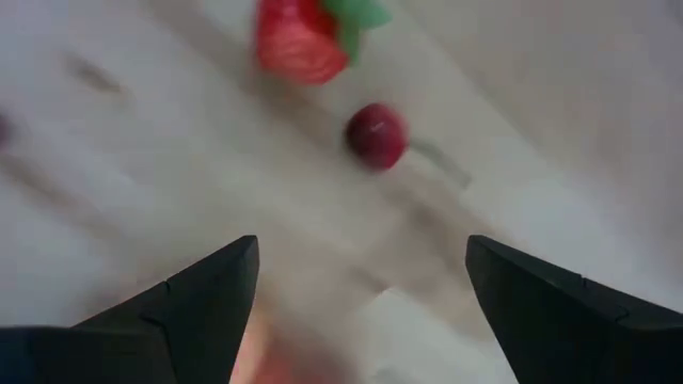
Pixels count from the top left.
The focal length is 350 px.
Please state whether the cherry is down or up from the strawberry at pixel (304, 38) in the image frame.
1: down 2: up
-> 1: down
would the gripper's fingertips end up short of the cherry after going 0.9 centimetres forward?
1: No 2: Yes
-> 2: Yes
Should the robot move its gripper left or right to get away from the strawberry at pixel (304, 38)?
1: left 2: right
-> 2: right
